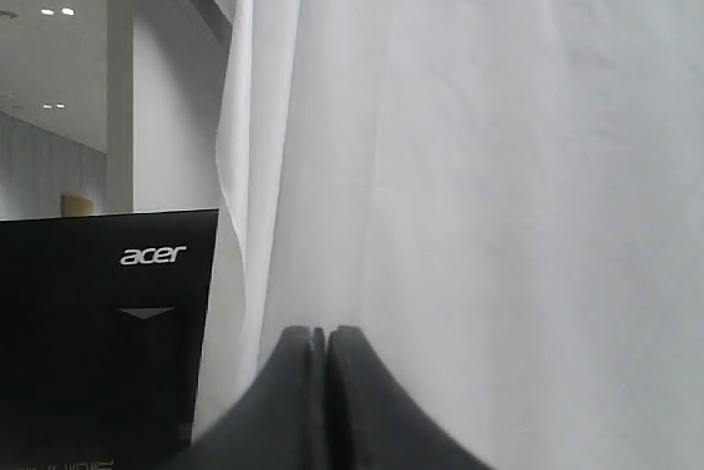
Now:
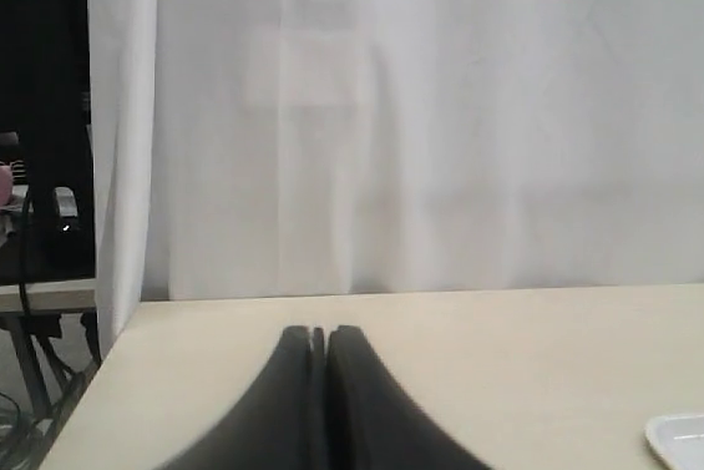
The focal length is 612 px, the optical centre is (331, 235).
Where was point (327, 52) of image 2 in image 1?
hidden
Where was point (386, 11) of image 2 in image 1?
[441, 383]
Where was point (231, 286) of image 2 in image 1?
out of view
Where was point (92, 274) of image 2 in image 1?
out of view
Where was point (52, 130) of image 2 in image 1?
[147, 460]
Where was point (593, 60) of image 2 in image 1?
[631, 431]
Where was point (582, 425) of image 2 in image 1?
out of view
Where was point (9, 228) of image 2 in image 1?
out of view
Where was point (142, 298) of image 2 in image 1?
out of view
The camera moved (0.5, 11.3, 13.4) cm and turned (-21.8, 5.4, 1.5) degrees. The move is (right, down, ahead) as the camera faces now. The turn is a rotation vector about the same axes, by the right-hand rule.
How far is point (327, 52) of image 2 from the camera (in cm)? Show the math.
Same point in image 1: hidden, so can't triangulate
Depth by eye ≈ 63.3 cm
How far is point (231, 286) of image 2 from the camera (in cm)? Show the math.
Same point in image 1: out of view, so can't triangulate
Depth by eye ≈ 72.2 cm
